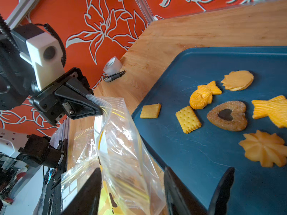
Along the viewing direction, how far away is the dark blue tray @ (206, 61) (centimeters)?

30.1

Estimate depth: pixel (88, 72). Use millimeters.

659

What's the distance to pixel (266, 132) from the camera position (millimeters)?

178

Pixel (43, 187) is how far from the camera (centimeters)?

45.1

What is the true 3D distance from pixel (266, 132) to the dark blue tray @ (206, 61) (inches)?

7.2

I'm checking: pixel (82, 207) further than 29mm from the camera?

yep

